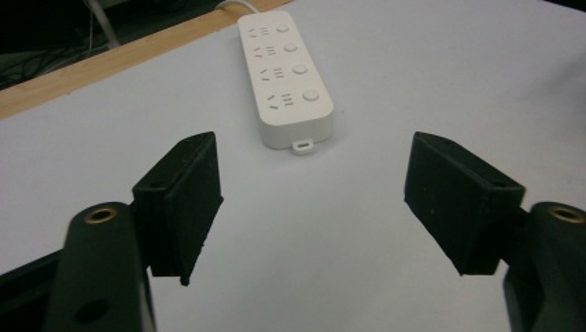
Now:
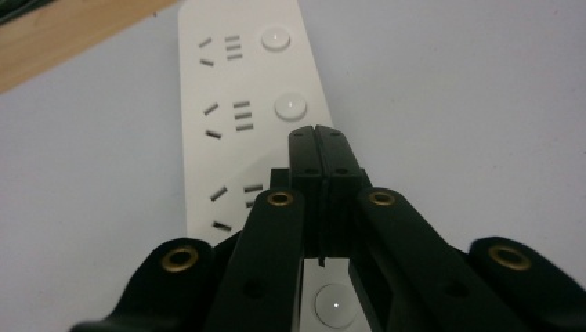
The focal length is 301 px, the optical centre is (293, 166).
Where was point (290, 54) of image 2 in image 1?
[297, 55]
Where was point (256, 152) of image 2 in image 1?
[285, 82]
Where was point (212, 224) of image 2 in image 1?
[270, 101]
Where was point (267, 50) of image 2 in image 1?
[287, 54]
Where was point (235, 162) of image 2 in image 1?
[277, 85]
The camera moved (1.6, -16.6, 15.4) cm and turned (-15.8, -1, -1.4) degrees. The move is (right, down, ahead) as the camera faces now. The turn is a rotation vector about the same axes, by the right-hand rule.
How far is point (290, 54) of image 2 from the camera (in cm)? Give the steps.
In image 1: (297, 55)
Lens distortion: small
Corrected for the turn = (297, 55) rotated by (15.8, 1, 1.4) degrees = (308, -53)
Disparity in y = -53 - 54 = -107 px
Pixels from centre = -53 - 166 = -219 px
Depth = (focal length × move down - pixels from centre × move ahead) / disparity = (301 × (-16.6) - (-219) × 15.4) / (-107) = (-4996.6 - (-3372.6)) / (-107) = -1624 / (-107) = 15.2 cm
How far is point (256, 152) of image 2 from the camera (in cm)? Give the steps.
In image 1: (285, 82)
Lens distortion: small
Corrected for the turn = (285, 82) rotated by (15.8, 1, 1.4) degrees = (293, -18)
Disparity in y = -18 - 152 = -170 px
Pixels from centre = -18 - 166 = -184 px
Depth = (focal length × move down - pixels from centre × move ahead) / disparity = (301 × (-16.6) - (-184) × 15.4) / (-170) = (-4996.6 - (-2833.6)) / (-170) = -2163 / (-170) = 12.7 cm
